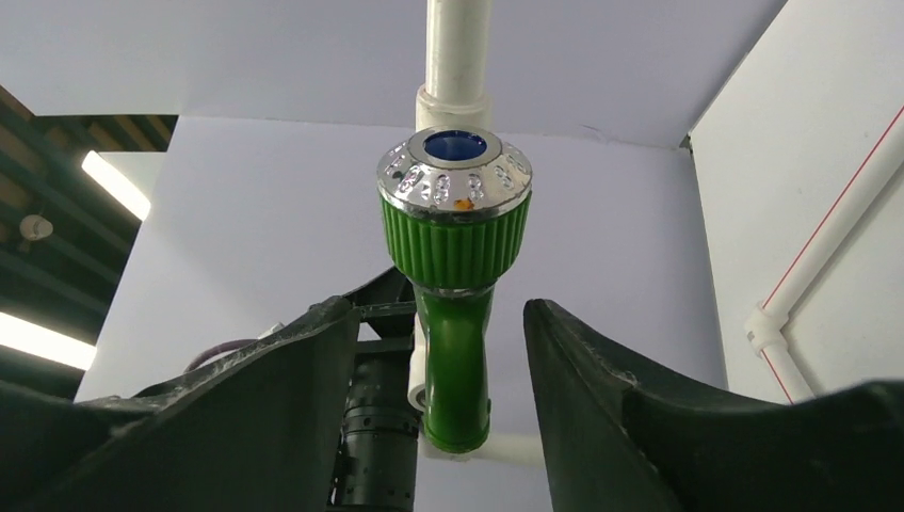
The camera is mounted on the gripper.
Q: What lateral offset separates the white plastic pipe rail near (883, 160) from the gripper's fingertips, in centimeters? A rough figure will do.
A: 37 cm to the right
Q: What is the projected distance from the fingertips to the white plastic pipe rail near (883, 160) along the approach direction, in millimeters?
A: 226 mm
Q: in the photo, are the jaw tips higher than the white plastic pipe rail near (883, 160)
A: no
